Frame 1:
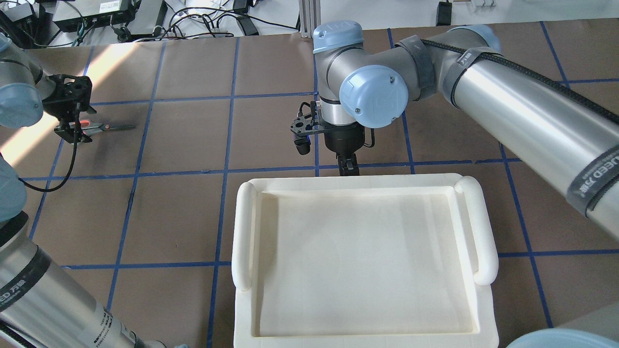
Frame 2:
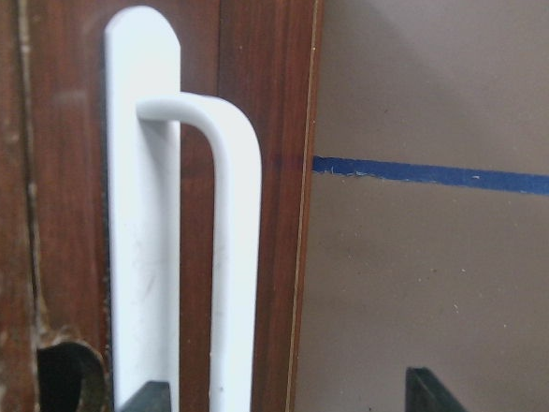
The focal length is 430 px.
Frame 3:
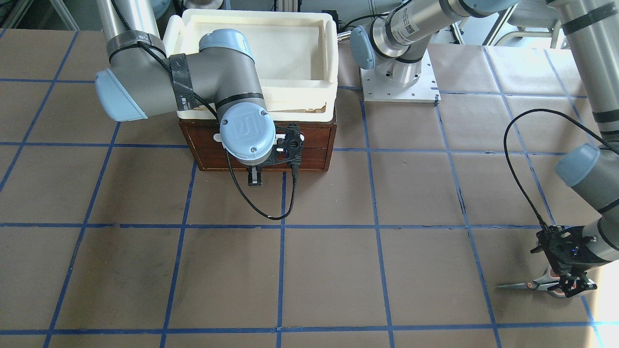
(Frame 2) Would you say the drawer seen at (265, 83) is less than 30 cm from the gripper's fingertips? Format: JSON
{"answer": true}
